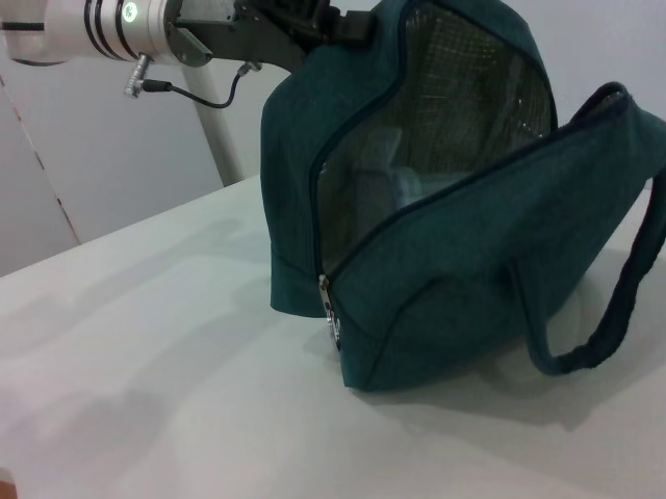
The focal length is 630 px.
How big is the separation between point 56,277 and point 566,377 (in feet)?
1.950

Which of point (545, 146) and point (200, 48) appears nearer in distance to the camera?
point (545, 146)

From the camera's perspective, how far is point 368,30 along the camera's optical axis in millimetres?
362

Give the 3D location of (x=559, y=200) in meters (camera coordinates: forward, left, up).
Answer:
(0.322, -0.112, 0.026)

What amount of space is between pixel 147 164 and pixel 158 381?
0.962 m

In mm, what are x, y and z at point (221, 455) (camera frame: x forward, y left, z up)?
(426, 80, -138)

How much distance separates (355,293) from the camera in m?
0.382

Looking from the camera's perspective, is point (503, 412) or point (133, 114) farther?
point (133, 114)

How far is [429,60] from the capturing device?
37.8 cm

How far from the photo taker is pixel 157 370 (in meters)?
0.535

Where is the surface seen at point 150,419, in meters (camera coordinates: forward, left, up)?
(0.478, 0.143, -0.127)

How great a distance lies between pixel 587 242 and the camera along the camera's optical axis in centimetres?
35.9

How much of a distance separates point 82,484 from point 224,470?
0.100 m

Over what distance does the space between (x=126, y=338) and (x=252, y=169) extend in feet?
2.441

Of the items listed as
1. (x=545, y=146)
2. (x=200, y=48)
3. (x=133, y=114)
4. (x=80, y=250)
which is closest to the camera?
(x=545, y=146)

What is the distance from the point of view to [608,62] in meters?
0.555

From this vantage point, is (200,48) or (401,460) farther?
(200,48)

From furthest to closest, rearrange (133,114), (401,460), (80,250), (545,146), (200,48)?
(133,114), (80,250), (200,48), (401,460), (545,146)

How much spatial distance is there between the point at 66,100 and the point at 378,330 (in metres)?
1.128

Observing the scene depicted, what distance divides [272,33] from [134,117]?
39.50 inches

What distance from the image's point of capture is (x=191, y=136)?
4.605ft

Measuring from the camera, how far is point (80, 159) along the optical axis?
1348 millimetres

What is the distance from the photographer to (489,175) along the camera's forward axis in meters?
0.324
